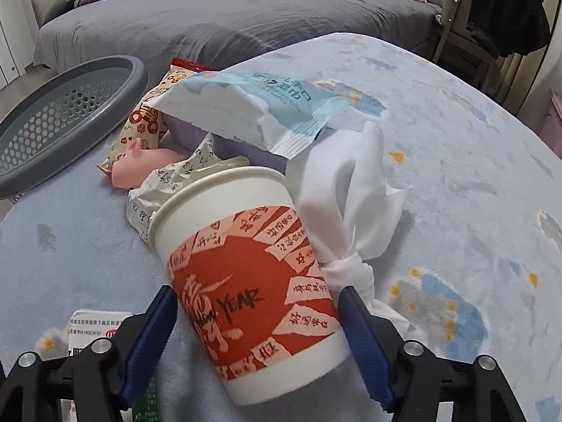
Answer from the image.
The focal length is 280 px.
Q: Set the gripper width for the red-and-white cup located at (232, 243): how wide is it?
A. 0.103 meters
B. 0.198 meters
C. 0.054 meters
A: C
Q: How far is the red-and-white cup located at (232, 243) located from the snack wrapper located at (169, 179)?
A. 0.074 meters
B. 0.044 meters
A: A
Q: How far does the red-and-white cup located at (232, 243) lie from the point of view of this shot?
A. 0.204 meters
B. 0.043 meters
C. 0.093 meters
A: C
